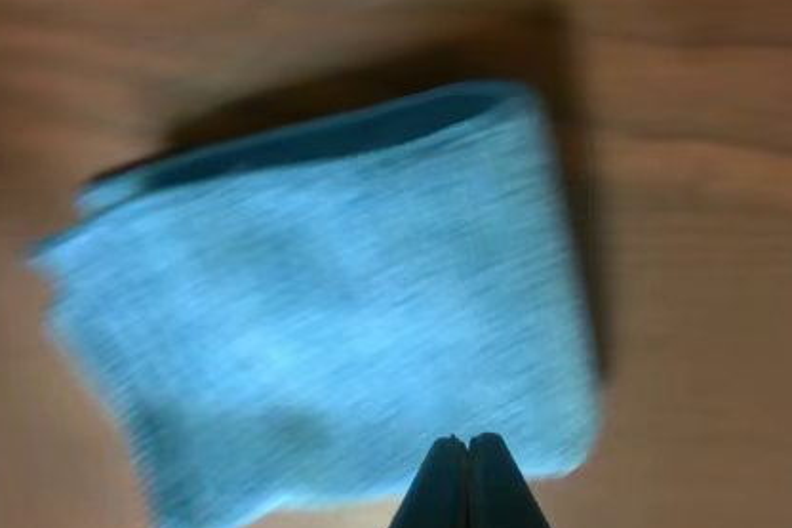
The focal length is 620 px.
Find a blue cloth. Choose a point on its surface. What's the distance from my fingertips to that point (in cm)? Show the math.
Where the fingertips would meet: at (457, 481), depth ≈ 9.5 cm
Blue cloth: at (318, 311), depth ≈ 17.7 cm
Forward = object depth − fingertip depth = 17.7 − 9.5 = 8.2 cm
Right of the fingertips ≈ -4.0 cm
Down from the fingertips ≈ -1.9 cm
Distance = √(forward² + right² + down²) = √(8.2² + (-4.0)² + (-1.9)²) = 9.3 cm
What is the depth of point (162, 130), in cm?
18.7
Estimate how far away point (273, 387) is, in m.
0.191
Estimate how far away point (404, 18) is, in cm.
16.9
